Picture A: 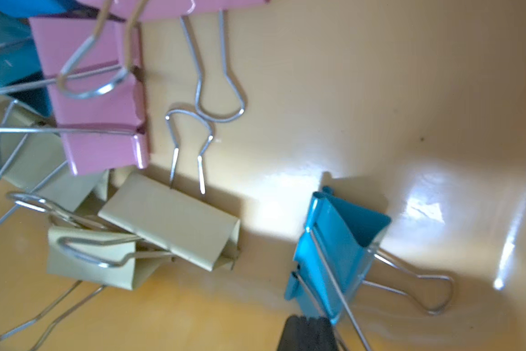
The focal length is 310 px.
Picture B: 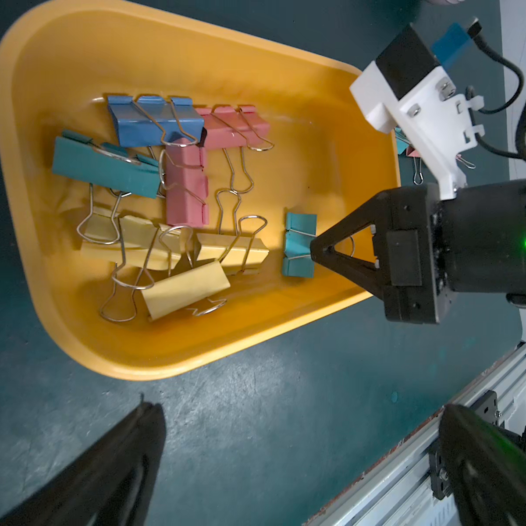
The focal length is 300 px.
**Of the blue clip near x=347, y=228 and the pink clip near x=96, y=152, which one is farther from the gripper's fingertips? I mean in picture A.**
The pink clip

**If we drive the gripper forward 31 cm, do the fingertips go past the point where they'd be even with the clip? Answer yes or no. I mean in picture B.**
Yes

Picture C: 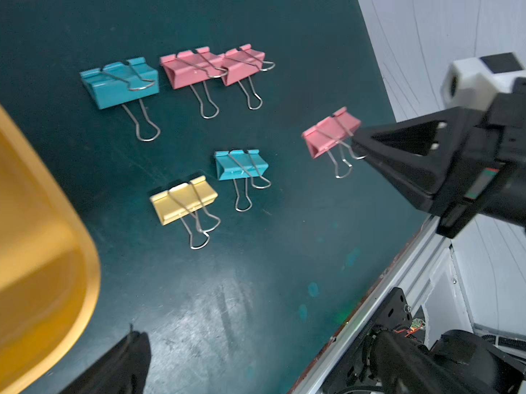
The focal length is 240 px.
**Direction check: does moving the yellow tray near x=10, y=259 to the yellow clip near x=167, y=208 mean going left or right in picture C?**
Right

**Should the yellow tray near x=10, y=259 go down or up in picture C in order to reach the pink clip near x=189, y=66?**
Up

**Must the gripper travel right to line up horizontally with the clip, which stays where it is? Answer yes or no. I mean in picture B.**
No

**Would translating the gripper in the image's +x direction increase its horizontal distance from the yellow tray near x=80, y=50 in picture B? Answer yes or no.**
Yes

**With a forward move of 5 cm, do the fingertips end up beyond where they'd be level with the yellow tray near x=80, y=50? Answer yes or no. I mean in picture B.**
No

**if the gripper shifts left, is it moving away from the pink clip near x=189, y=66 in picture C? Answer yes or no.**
No

